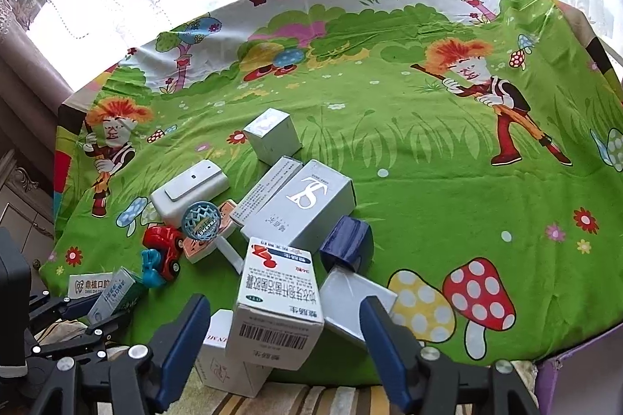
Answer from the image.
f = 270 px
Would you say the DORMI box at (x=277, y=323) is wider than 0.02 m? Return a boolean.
True

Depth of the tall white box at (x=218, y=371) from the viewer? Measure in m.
Approximately 0.143 m

